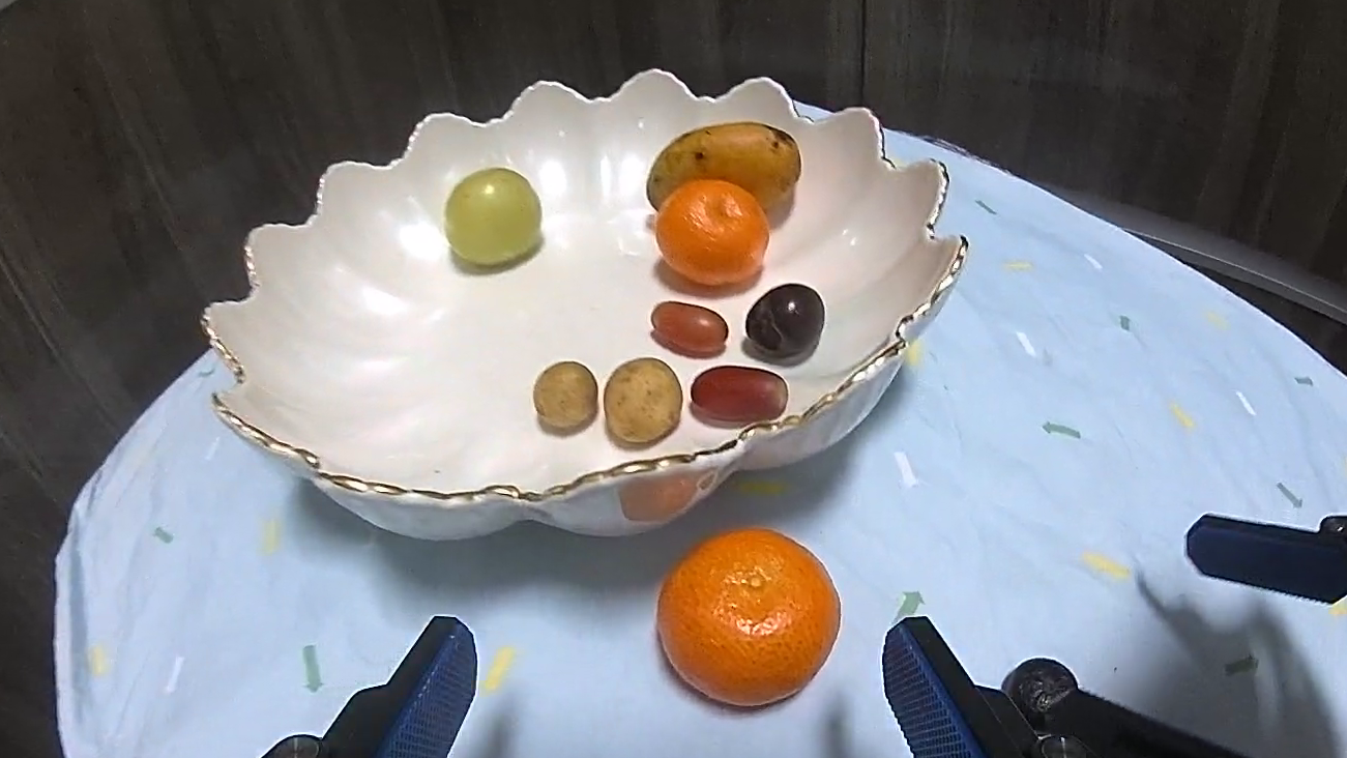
Prompt: Identify whichever of the light blue speckled cloth and the green grape lies farther from the camera.
Options: the light blue speckled cloth | the green grape
Response: the green grape

Prompt: Say the depth of the white scalloped bowl.
Options: 15 centimetres | 24 centimetres
Response: 24 centimetres

Prompt: What distance separates the large orange mandarin at pixel x=747, y=610 from the camera?
Options: 27 centimetres | 14 centimetres
Response: 14 centimetres

Prompt: Do you know how wide the large orange mandarin at pixel x=747, y=610 is?
Options: 7 centimetres | 4 centimetres | 11 centimetres | 18 centimetres
Response: 4 centimetres

Prompt: Length of the straight line joining the large orange mandarin at pixel x=747, y=610 and the white scalloped bowl at pixel x=384, y=367?
Options: 32 centimetres | 19 centimetres
Response: 19 centimetres

